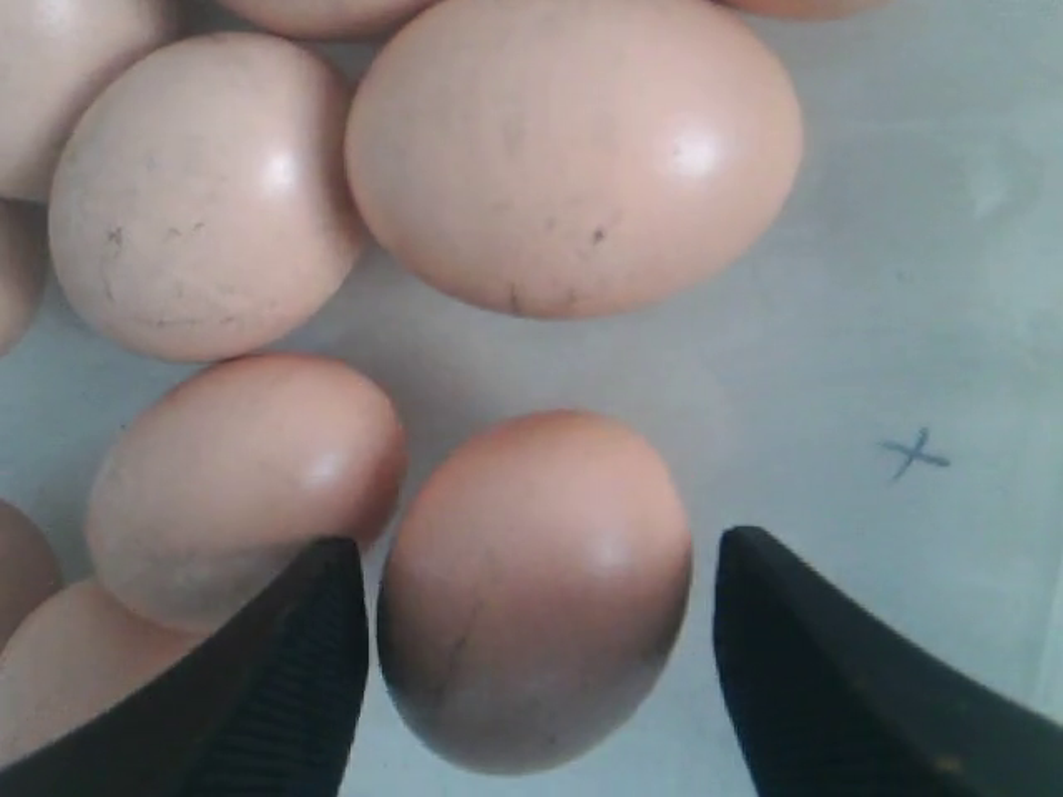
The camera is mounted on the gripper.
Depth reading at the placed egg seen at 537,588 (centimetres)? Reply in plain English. It's roughly 9.8 centimetres from the lens.
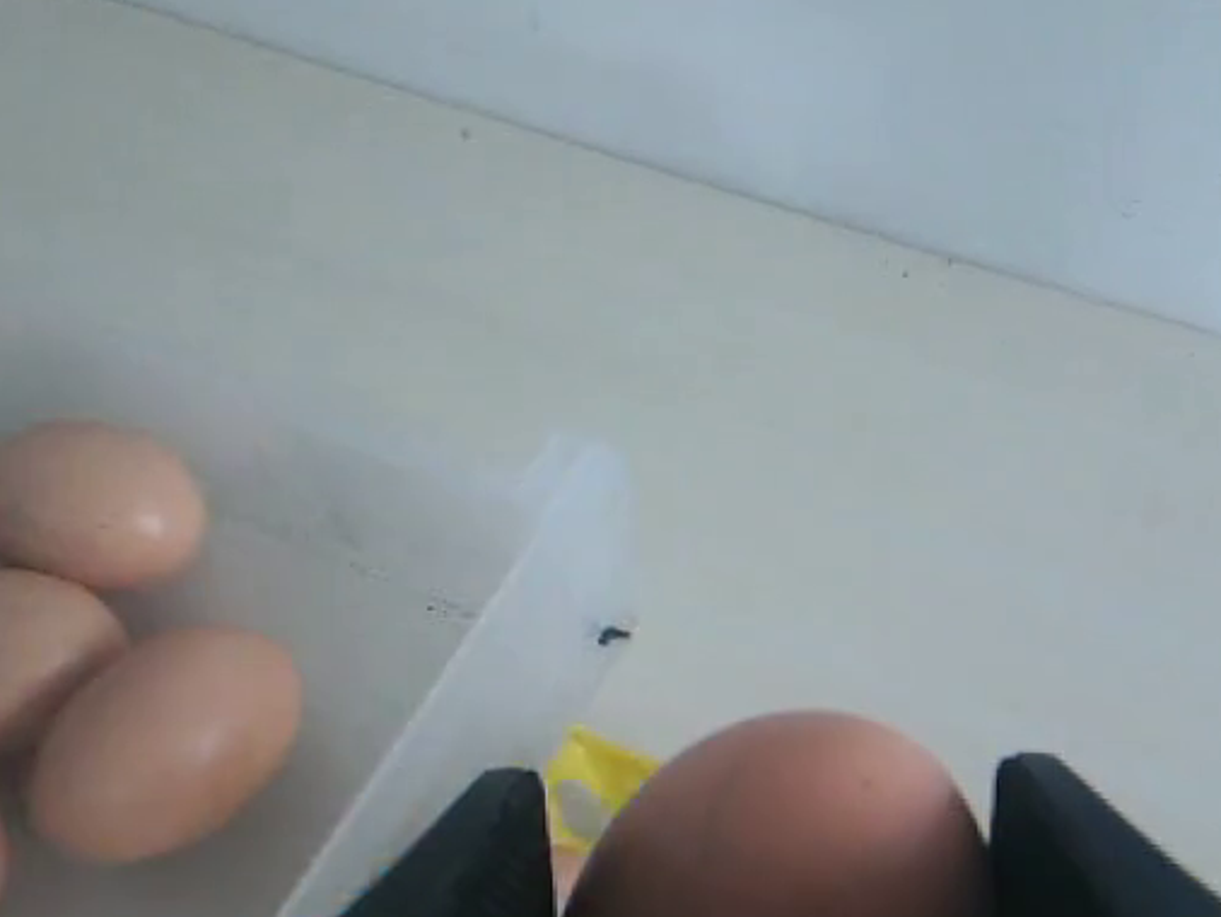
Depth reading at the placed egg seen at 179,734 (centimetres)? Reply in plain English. It's roughly 24.9 centimetres from the lens.
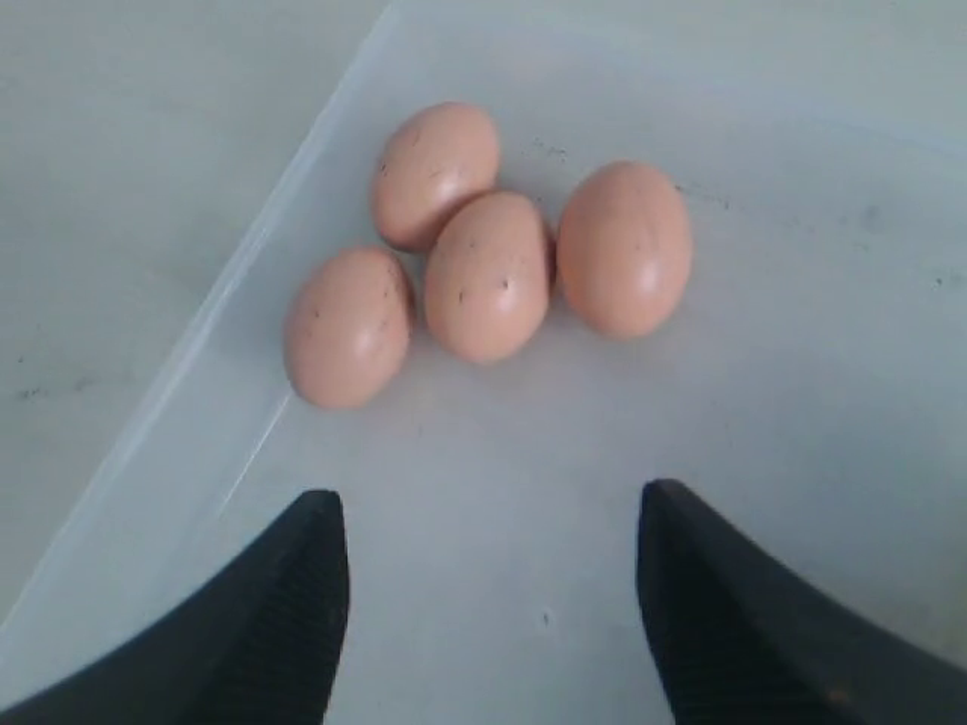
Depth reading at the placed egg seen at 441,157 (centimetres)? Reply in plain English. It's roughly 24.6 centimetres from the lens.
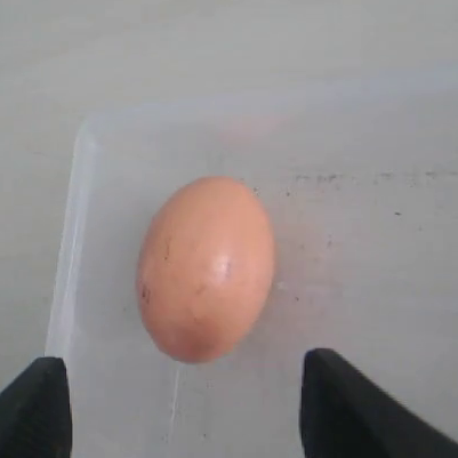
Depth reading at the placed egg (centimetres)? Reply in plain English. It's roughly 15.6 centimetres from the lens.
